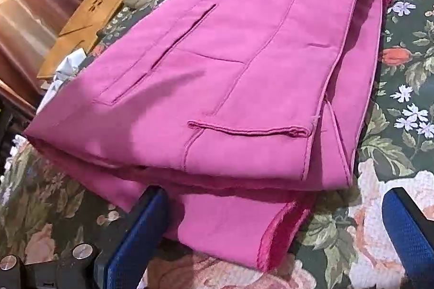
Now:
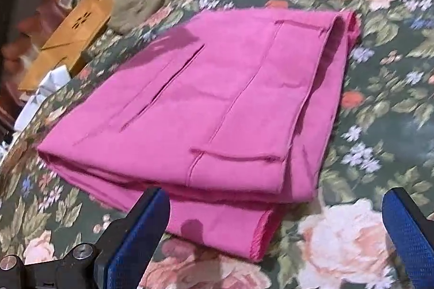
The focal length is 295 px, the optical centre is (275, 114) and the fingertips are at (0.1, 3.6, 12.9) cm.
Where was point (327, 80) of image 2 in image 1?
[361, 39]
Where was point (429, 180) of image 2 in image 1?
out of view
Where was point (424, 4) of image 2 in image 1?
out of view
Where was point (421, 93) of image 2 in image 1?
out of view
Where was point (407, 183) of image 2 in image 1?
out of view
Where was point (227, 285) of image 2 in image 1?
[261, 288]
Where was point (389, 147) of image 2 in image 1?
out of view
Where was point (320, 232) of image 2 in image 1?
[374, 214]
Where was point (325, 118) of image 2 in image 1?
[362, 82]
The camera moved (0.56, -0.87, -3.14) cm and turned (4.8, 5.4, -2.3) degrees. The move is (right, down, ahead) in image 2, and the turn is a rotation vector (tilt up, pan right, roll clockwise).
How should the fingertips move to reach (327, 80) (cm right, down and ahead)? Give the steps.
Match in image 1: (361, 39)
Lens distortion: too large to triangulate
Depth by eye ≈ 21.0 cm
Right of the camera = (x - centre x) · depth / focal length = (327 - 275) · 21.0 / 295 = 3.7 cm
Down from the camera = (y - centre y) · depth / focal length = (80 - 114) · 21.0 / 295 = -2.4 cm
Offset = (right, down, depth) - fingertips = (3.7, -2.4, 21.0) - (0.1, 3.6, 12.9) = (3.6, -6.0, 8.1) cm
Would closing now pinch that exact spot? no
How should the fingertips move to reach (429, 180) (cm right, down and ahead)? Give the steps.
Match in image 1: out of view, so can't triangulate
Depth by eye ≈ 15.2 cm
Right of the camera ≈ 9.0 cm
Down from the camera ≈ 3.8 cm
Offset = (right, down, depth) - fingertips = (9.0, 3.8, 15.2) - (0.1, 3.6, 12.9) = (8.9, 0.2, 2.3) cm
Would closing now pinch that exact spot? no
